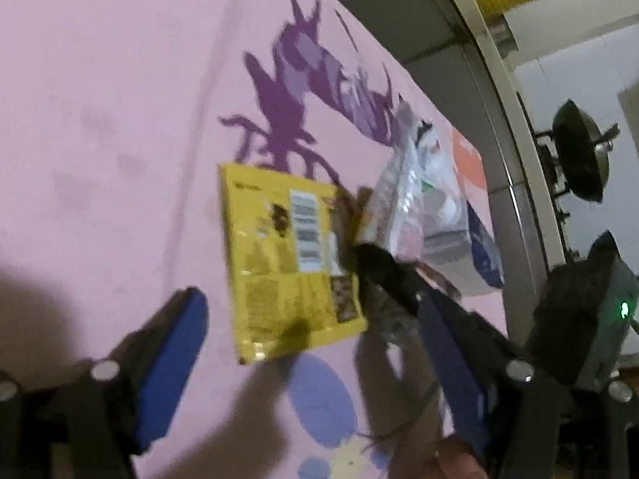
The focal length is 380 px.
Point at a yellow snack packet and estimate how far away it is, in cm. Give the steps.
Position in the image: (289, 261)
Endpoints: (280, 172), (302, 350)
Apparent size = sqrt((302 - 280)^2 + (350 - 172)^2) = 179 px
Actual size: about 8.0 cm
Distance = focal length * actual size / apparent size = 380 * 8.0 / 179 = 17.0 cm
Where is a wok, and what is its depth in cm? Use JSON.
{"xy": [580, 151], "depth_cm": 77.5}
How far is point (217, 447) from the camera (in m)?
0.109
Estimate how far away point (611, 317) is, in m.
0.140
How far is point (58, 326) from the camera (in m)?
0.081
